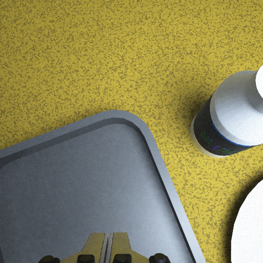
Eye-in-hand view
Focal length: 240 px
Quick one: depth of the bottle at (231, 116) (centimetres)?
approximately 15.6 centimetres
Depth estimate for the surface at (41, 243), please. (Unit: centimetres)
approximately 22.0 centimetres
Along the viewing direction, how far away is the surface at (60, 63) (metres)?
approximately 0.267 metres
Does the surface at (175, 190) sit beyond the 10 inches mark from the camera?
nope
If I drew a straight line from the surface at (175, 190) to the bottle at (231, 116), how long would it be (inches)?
approximately 3.3 inches
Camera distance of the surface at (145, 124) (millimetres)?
approximately 221 millimetres
